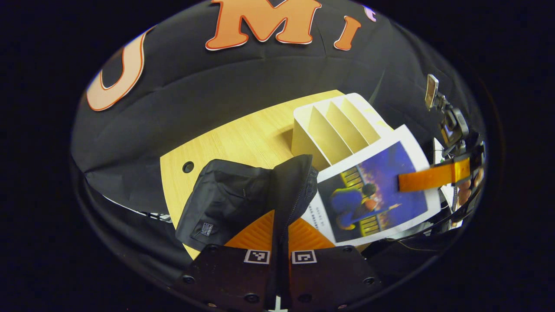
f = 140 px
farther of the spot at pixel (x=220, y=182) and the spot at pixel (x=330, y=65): the spot at pixel (x=330, y=65)
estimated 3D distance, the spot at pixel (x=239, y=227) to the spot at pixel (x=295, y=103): 649 mm
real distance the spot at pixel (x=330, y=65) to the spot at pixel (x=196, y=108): 614 mm
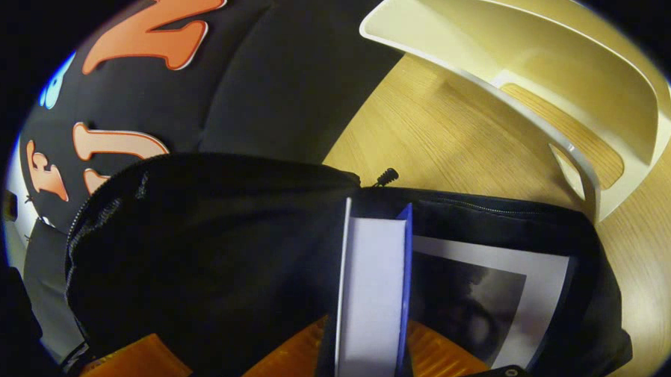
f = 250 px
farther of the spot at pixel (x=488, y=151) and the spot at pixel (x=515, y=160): the spot at pixel (x=488, y=151)
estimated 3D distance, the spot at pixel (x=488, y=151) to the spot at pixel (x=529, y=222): 122 mm
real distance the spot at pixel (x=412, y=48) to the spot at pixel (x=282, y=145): 430 mm
